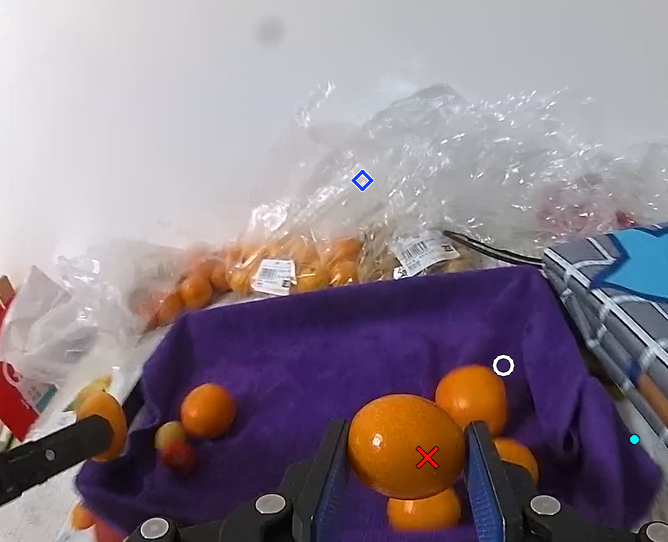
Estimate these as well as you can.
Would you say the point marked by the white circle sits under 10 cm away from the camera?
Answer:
no
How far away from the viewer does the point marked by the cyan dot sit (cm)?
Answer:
Around 14.4 cm.
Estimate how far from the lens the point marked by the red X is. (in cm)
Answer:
It's 9.3 cm away.
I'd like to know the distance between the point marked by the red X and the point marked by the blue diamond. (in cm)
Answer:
I'd say 35.7 cm.
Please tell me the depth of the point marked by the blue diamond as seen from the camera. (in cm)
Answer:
41.7 cm.
